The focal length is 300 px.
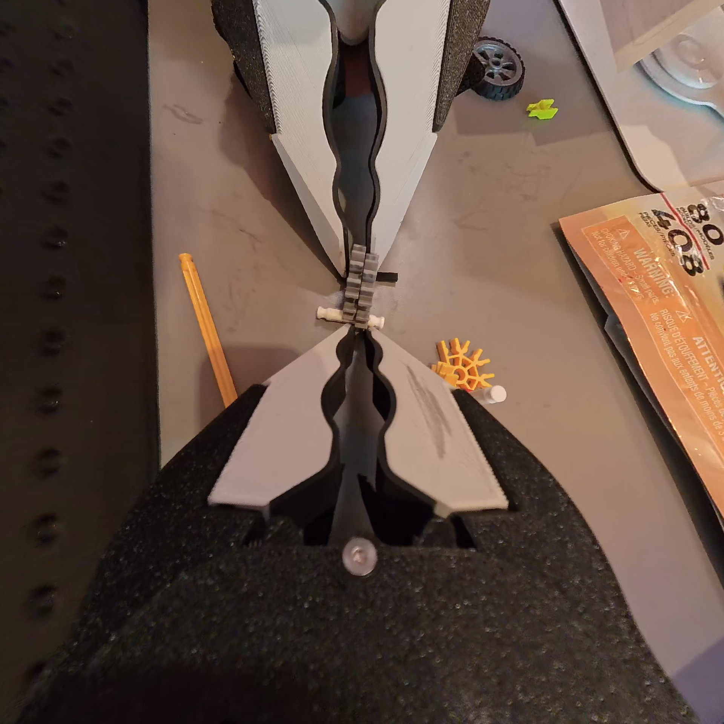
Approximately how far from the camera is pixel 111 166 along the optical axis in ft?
0.449

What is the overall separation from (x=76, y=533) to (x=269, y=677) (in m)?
0.108

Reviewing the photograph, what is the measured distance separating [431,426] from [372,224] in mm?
95

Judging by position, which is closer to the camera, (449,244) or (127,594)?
(127,594)

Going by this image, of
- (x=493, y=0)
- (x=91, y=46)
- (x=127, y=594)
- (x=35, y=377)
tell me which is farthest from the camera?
(x=493, y=0)

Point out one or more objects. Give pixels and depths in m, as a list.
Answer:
- toy wheel [497, 74]: 0.205 m
- short black stub [388, 277]: 0.161 m
- orange packet [646, 313]: 0.168 m

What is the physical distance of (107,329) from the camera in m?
0.121

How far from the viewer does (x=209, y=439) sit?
7.7 cm

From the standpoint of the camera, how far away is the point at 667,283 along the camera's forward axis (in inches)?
6.83

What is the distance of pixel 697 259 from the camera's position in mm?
188

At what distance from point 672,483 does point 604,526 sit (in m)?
0.049

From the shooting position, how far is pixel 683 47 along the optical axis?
0.760 feet

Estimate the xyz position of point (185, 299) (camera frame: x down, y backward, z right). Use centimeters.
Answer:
(-3.0, -14.5, -8.4)

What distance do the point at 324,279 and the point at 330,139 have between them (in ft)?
0.196

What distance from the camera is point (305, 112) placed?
11.4 cm

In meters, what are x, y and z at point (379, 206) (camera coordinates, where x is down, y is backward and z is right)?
(-0.067, -0.130, 0.008)

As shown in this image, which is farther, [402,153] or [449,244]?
[449,244]

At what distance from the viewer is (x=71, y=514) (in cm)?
10.4
